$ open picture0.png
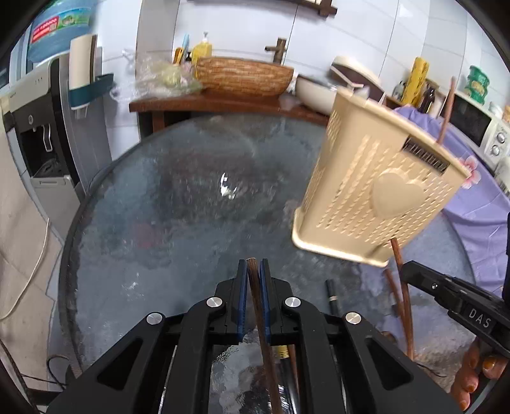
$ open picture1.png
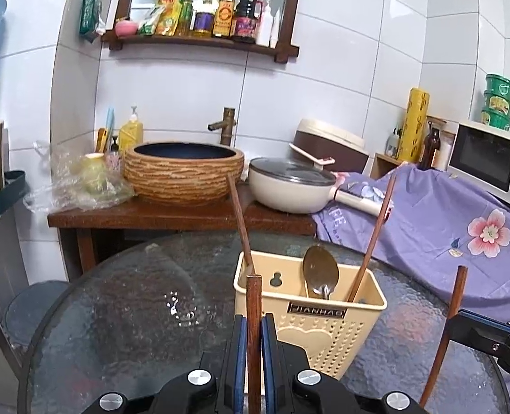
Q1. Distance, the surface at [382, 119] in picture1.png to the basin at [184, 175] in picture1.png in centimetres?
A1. 103.3

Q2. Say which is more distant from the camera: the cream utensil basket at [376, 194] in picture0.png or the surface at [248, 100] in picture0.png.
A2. surface at [248, 100] in picture0.png

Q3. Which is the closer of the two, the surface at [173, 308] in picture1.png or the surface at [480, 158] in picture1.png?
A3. surface at [173, 308] in picture1.png

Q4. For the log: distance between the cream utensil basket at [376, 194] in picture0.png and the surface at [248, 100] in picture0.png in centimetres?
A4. 59.9

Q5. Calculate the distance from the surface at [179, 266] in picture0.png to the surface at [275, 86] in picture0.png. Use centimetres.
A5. 66.4

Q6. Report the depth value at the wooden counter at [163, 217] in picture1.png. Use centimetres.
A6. 73.8

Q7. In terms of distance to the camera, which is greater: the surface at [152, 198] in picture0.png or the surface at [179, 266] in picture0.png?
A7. surface at [152, 198] in picture0.png

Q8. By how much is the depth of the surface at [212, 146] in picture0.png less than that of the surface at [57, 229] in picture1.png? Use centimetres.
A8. 40.0

